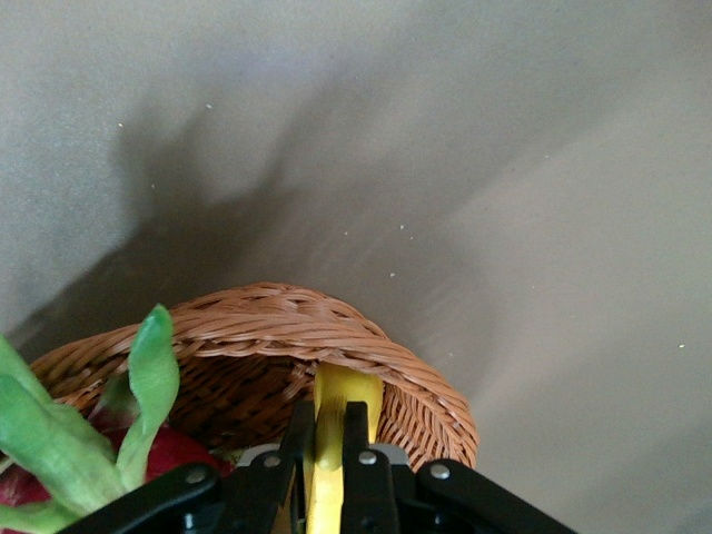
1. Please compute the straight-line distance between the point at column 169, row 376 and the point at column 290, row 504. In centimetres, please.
Around 6.6 centimetres.
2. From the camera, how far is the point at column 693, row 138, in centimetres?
Around 21.7 centimetres.
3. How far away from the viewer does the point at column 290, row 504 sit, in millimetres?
Around 113 millimetres.
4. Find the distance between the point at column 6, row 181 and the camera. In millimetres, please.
Around 175 millimetres.
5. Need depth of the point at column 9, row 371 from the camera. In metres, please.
Around 0.134 metres.
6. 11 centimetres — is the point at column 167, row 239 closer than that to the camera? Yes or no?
No.
